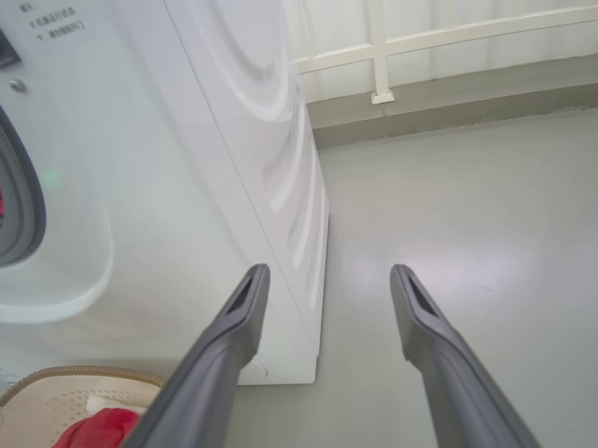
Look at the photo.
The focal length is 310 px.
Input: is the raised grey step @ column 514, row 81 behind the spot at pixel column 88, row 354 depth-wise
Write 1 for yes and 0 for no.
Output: 1
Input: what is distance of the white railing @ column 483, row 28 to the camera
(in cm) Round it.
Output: around 79 cm
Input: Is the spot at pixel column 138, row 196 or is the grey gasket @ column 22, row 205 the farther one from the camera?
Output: the grey gasket @ column 22, row 205
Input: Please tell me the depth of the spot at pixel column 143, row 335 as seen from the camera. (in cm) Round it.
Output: around 36 cm
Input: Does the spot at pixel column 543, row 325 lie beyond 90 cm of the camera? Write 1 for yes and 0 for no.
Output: 0
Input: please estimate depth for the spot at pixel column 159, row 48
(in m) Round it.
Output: around 0.17 m
